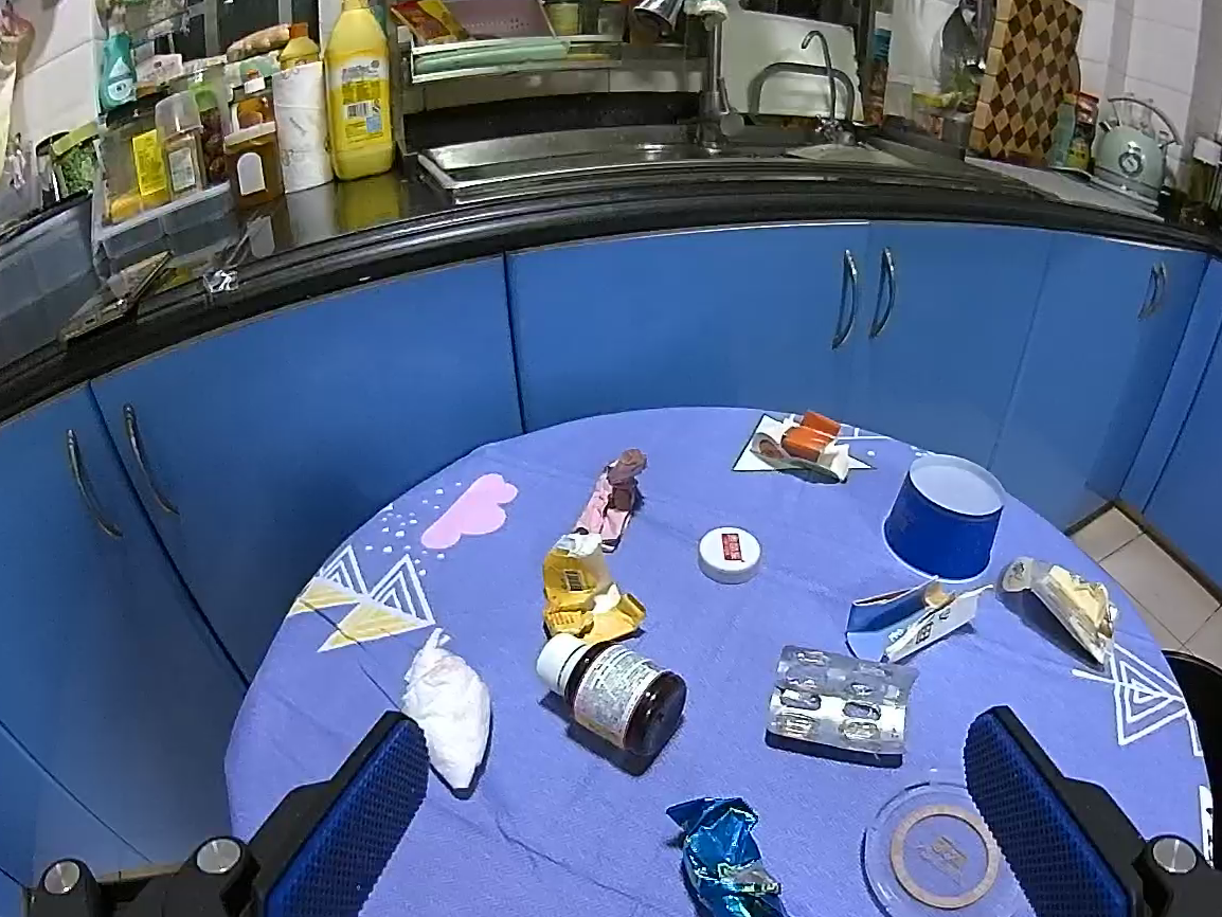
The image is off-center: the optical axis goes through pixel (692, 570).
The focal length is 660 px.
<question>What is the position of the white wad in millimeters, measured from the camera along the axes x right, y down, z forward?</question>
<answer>(-117, 80, 292)</answer>
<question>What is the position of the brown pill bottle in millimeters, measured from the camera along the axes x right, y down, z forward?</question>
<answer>(-33, 67, 288)</answer>
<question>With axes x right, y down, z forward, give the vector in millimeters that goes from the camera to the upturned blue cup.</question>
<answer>(159, -16, 393)</answer>
